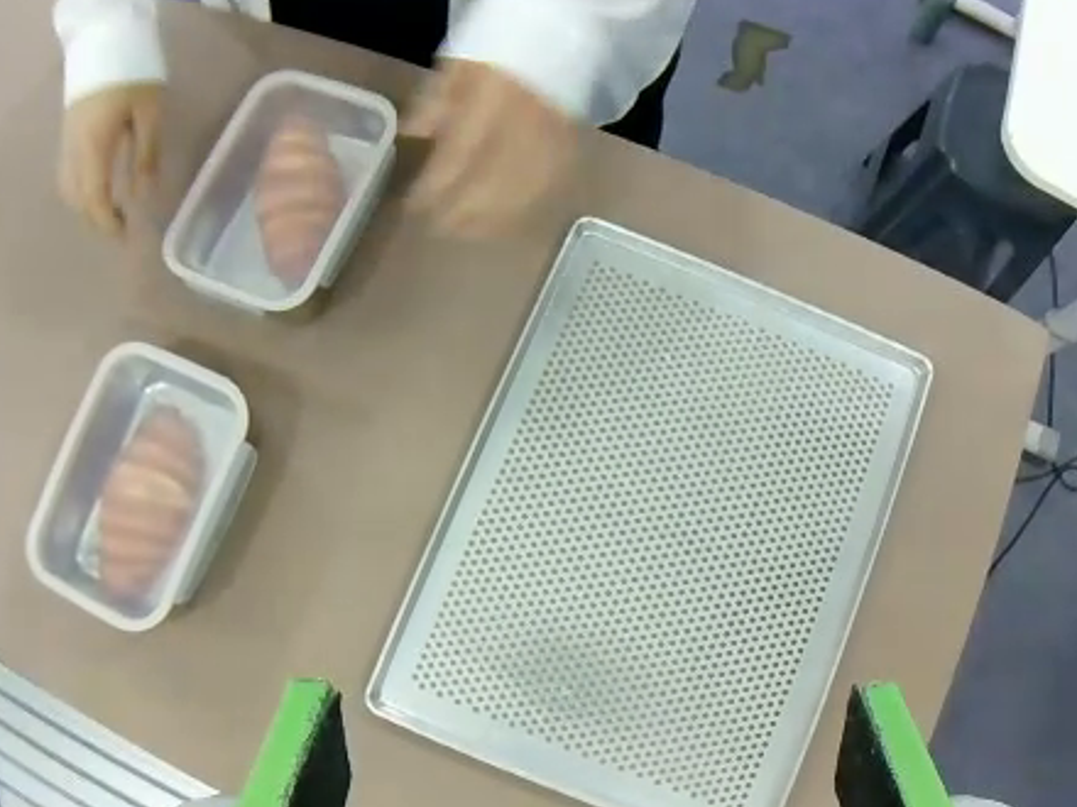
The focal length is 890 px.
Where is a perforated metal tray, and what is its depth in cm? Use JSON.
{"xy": [627, 615], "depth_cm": 62.9}
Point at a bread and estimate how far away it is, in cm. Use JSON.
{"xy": [302, 187], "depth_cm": 67.4}
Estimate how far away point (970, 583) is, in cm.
64.7
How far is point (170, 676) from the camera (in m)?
0.603
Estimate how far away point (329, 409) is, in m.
0.648
